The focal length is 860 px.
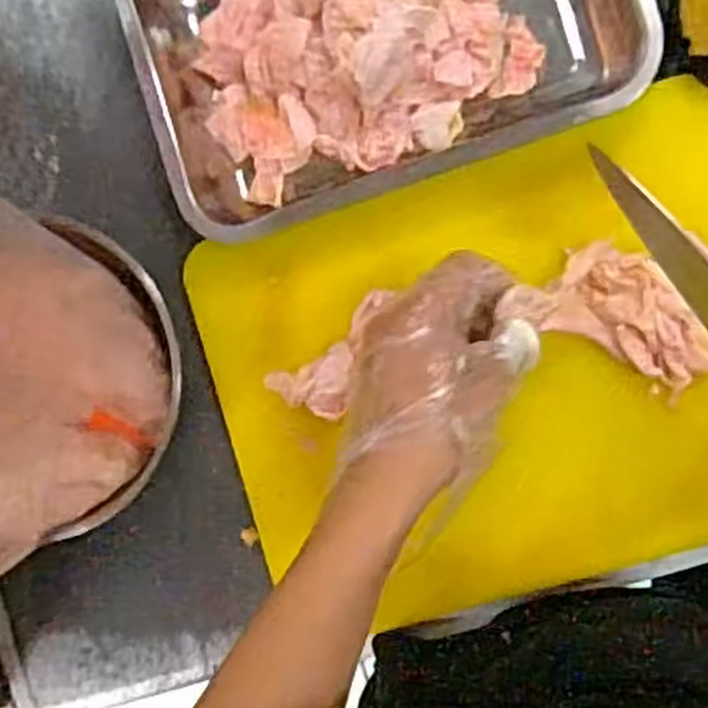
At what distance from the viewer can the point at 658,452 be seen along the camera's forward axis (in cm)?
51.6

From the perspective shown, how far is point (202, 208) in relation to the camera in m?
0.558

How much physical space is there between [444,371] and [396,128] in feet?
0.653

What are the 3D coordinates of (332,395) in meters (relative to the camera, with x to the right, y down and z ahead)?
(-0.012, 0.028, 0.547)

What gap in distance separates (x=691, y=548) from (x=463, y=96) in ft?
1.046

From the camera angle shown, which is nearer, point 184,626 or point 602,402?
point 602,402

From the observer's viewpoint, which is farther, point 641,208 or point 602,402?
point 602,402

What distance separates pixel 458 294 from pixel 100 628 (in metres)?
0.357

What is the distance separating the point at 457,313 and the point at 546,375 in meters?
0.106

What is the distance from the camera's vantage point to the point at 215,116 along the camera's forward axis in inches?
23.52

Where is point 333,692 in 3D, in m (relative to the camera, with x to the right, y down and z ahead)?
(-0.009, 0.159, 0.396)

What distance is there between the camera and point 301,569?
0.403m

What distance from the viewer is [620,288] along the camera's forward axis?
1.660 ft

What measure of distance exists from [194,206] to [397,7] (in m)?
0.168

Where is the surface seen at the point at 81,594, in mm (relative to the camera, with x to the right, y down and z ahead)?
(-186, 169, 615)

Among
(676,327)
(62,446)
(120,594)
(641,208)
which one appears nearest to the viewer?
(641,208)

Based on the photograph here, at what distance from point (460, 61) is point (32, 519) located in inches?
14.89

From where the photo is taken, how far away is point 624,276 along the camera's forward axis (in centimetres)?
50.7

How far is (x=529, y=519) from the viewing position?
1.782ft

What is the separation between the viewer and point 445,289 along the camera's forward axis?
450 millimetres

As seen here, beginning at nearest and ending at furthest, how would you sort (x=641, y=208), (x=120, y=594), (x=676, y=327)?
(x=641, y=208) < (x=676, y=327) < (x=120, y=594)

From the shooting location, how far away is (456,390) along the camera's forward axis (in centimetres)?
42.7
